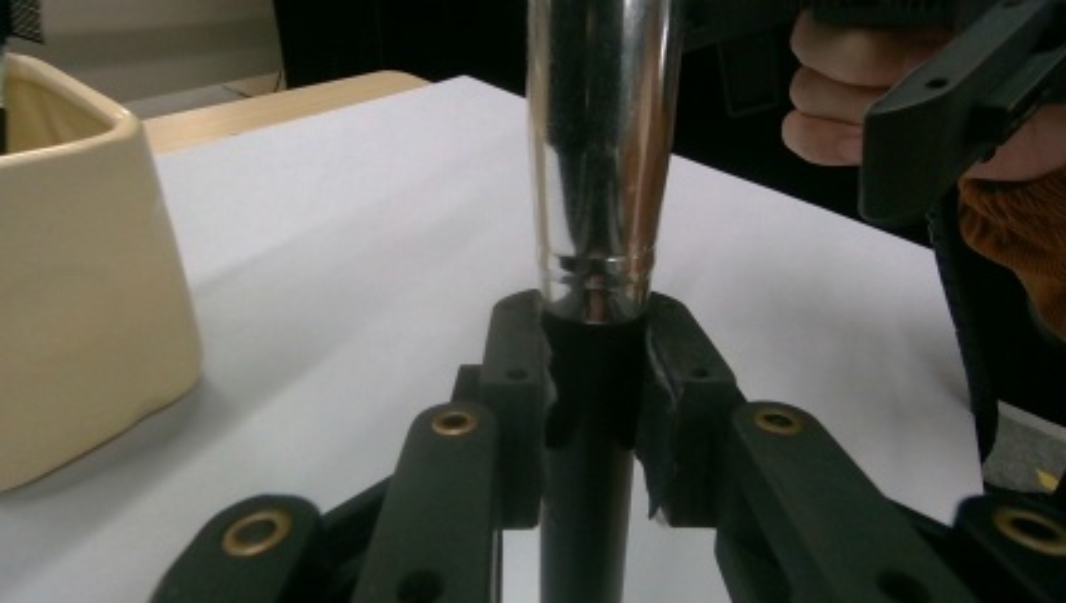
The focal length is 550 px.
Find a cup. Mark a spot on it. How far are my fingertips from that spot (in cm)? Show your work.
Where the fingertips would meet: at (580, 337), depth ≈ 11.4 cm
Cup: at (76, 275), depth ≈ 15.3 cm
Ahead = object depth − fingertip depth = 15.3 − 11.4 = 3.9 cm
Right of the fingertips ≈ -13.9 cm
Down from the fingertips ≈ -1.5 cm
Total distance = √(ahead² + right² + down²) = √(3.9² + (-13.9)² + (-1.5)²) = 14.5 cm
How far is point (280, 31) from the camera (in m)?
1.202
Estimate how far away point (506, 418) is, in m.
0.075
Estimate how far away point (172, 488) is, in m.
0.185
